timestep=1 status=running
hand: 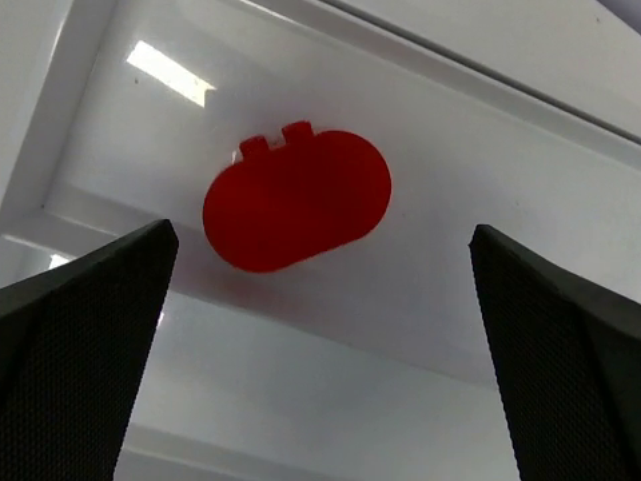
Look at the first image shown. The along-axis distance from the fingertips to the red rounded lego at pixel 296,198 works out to 0.019 m.
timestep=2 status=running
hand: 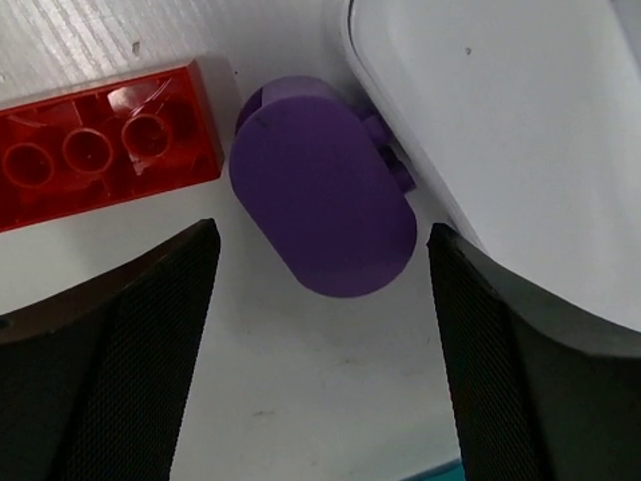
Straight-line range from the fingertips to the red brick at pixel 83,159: 0.067 m.
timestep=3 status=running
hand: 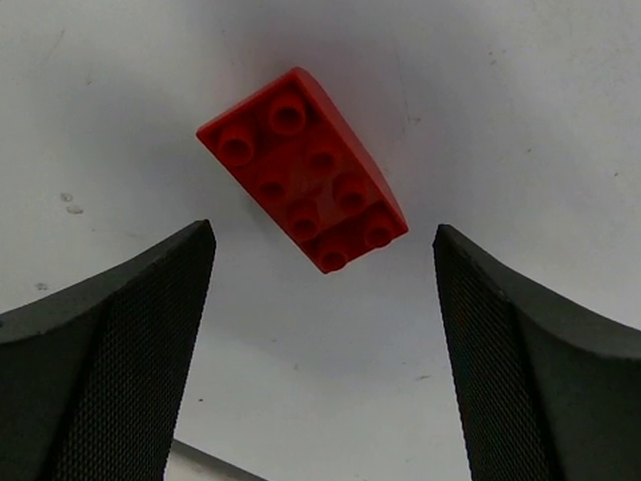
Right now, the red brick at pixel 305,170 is 0.019 m from the gripper tips.
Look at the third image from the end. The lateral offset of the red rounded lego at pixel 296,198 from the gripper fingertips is 0.009 m to the left.
